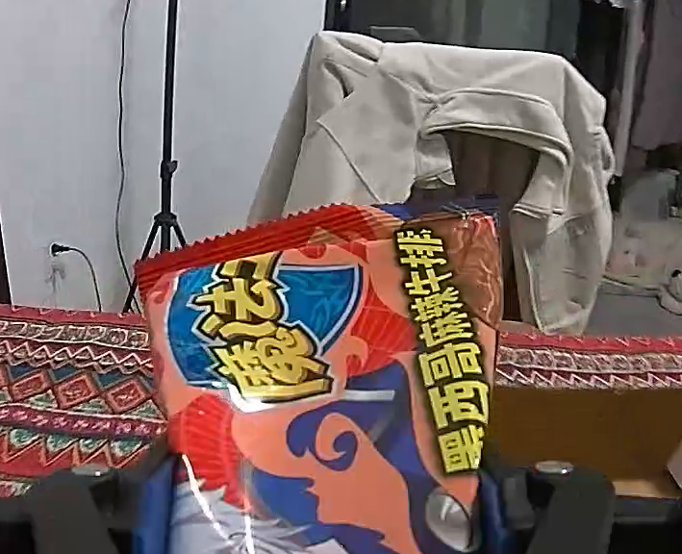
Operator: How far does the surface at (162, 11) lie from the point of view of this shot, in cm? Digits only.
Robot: 158.9
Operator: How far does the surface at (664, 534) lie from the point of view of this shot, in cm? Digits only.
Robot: 9.2
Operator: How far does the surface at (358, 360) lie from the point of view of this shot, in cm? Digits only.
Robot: 12.3
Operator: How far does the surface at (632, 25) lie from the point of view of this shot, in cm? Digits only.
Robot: 284.0
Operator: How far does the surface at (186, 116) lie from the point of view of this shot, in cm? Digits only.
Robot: 171.0
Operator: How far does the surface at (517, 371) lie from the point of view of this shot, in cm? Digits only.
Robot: 56.6
